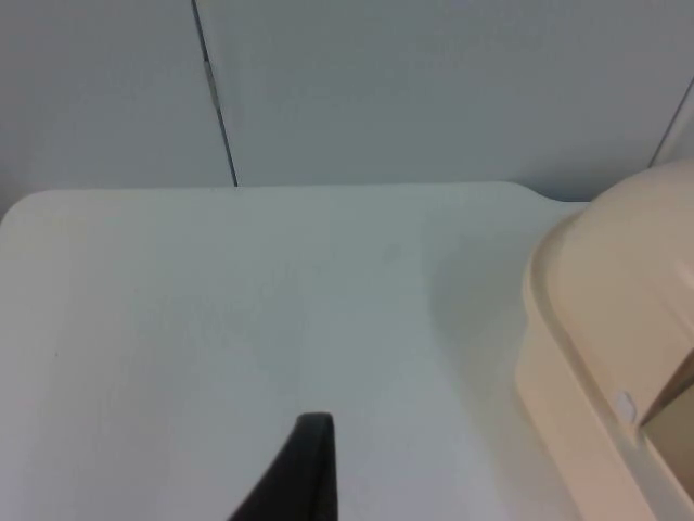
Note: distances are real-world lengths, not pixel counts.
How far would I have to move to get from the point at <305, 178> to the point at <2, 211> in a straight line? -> Straight line: 11.9in.
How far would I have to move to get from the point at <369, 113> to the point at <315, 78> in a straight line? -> Straight line: 2.3in.
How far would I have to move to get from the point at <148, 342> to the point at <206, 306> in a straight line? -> Straight line: 2.2in.
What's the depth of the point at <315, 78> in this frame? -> 21.5in, roughly.
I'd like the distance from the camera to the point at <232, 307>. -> Its depth is about 22.4in.
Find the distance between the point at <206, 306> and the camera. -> About 22.4in from the camera.
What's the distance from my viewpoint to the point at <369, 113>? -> The depth is 22.8in.
